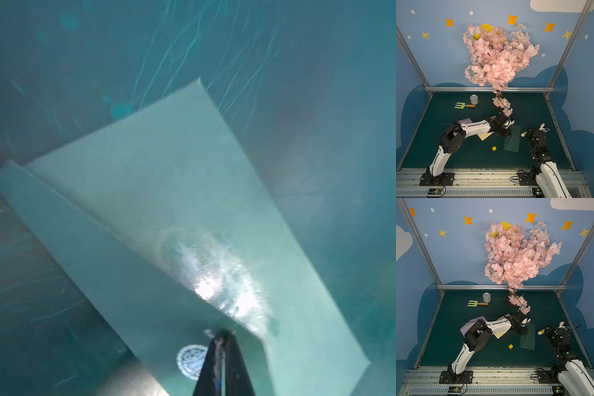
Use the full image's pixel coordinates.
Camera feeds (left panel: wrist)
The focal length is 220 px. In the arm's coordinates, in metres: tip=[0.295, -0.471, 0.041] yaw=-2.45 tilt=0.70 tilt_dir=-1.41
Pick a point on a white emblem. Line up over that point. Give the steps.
White emblem: at (190, 360)
Going straight down, the gripper lands at: (204, 318)
Error right in the picture ≈ -0.007 m
Error up in the picture ≈ -0.018 m
Picture right, in the arm's axes = (cos(yaw), sin(yaw)) = (cos(-2.45), sin(-2.45)) = (-0.770, -0.638)
Picture up, in the arm's axes = (-sin(yaw), cos(yaw)) = (0.638, -0.770)
Move = error right × picture right + error up × picture up = -0.007 × (-0.770, -0.638) + (-0.018) × (0.638, -0.770) = (-0.006, 0.018) m
Target = tip + move = (0.295, -0.471) + (-0.006, 0.018) = (0.289, -0.453) m
Distance to move = √((-0.006)² + 0.018²) = 0.019 m
Already lined up (within 0.02 m)? 0.019 < 0.02, so yes
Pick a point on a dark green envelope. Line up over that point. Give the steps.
Dark green envelope: at (168, 192)
Going straight down, the gripper lands at: (204, 318)
Error right in the picture ≈ -0.022 m
Error up in the picture ≈ 0.063 m
Picture right, in the arm's axes = (cos(yaw), sin(yaw)) = (cos(-2.45), sin(-2.45)) = (-0.770, -0.638)
Picture up, in the arm's axes = (-sin(yaw), cos(yaw)) = (0.638, -0.770)
Move = error right × picture right + error up × picture up = -0.022 × (-0.770, -0.638) + 0.063 × (0.638, -0.770) = (0.057, -0.034) m
Target = tip + move = (0.295, -0.471) + (0.057, -0.034) = (0.352, -0.505) m
Distance to move = √(0.057² + (-0.034)²) = 0.066 m
Already lined up (within 0.02 m)? 0.066 ≥ 0.02, so no
